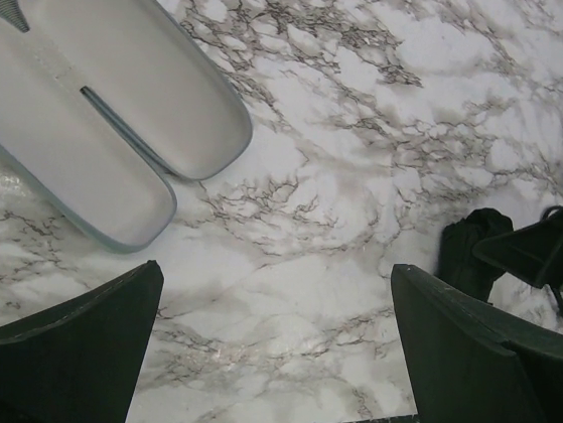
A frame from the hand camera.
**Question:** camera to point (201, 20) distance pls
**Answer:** 34.1 centimetres.

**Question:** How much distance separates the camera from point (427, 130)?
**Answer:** 46.5 centimetres.

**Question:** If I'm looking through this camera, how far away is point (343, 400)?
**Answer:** 38.1 centimetres.

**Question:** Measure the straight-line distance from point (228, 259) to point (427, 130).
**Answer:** 28.9 centimetres.

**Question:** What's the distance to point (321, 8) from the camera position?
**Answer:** 40.3 centimetres.

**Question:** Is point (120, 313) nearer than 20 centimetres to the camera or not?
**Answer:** Yes.

